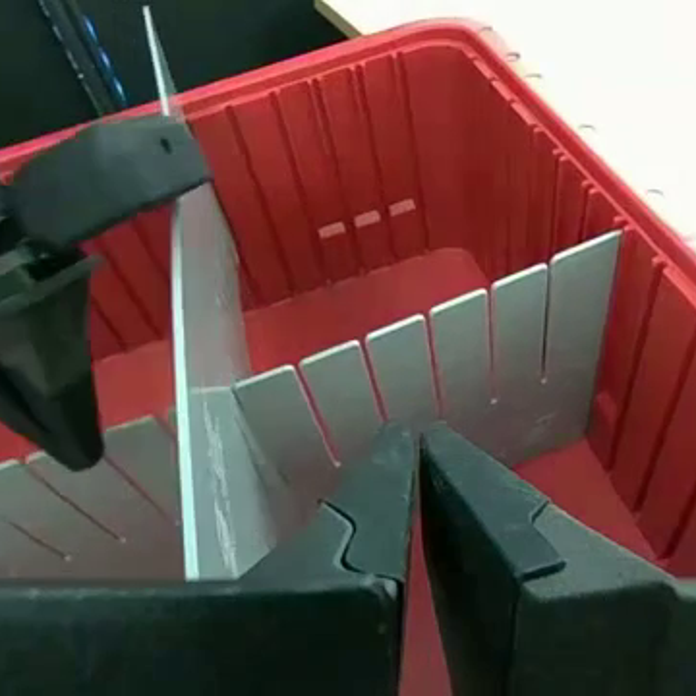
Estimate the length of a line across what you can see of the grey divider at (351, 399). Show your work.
True size ≈ 2.6 cm
Edge pixels: (321, 412), (372, 392)
Size in the image = √((372 − 321)² + (412 − 392)²) = 55 px
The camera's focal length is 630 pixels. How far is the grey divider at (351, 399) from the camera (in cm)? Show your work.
Distance from the camera = focal length × true size / size in the image = 630 × 2.6 / 55 = 29.8 cm
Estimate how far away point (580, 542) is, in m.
0.065
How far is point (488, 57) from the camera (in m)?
0.399
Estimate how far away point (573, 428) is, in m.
0.400
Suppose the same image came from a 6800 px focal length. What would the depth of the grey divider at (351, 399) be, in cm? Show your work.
Distance from the camera = focal length × true size / size in the image = 6800 × 2.6 / 55 = 321.5 cm
